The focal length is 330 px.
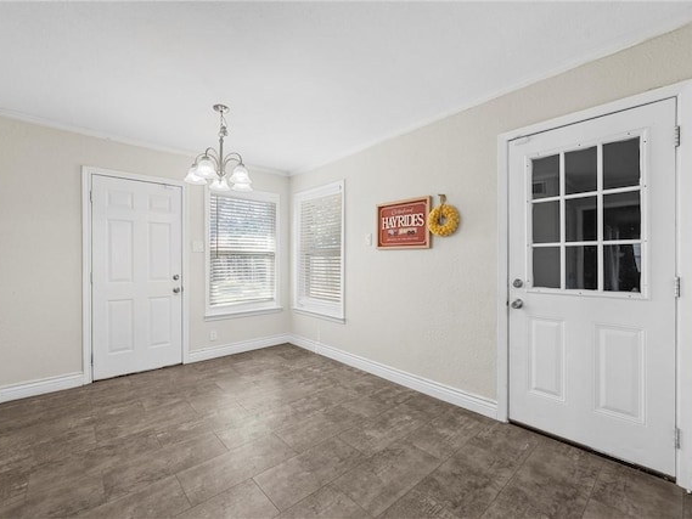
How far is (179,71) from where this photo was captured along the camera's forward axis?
2175 mm

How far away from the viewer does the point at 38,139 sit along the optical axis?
2.86 m

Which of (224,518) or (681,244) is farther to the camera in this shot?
(681,244)

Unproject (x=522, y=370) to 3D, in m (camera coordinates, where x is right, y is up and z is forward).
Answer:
(1.27, -0.80, 2.45)

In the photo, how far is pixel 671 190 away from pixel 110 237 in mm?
4404

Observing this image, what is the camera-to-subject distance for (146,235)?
347 cm

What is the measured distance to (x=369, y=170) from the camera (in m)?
3.58

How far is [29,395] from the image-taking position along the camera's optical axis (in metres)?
2.81

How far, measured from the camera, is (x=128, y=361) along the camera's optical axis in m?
3.36

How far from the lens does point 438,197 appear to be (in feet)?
9.63

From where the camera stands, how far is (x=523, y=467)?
6.58 feet

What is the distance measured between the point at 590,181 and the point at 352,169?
2.26 metres

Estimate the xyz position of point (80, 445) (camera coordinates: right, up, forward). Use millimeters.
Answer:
(-1757, -1230, 2106)

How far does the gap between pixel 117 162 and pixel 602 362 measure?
14.6 ft

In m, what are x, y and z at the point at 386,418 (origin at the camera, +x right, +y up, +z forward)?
(0.30, -1.23, 2.56)

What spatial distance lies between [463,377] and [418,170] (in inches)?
72.7

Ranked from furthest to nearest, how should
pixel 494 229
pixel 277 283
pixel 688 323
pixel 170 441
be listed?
pixel 277 283 > pixel 494 229 > pixel 170 441 > pixel 688 323

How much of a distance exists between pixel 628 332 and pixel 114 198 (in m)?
4.36

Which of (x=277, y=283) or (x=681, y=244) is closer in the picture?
(x=681, y=244)

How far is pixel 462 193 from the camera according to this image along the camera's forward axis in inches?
109

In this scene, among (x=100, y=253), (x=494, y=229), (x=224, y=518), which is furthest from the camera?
(x=100, y=253)

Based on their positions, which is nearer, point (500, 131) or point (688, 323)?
point (688, 323)

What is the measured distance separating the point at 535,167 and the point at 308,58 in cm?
173
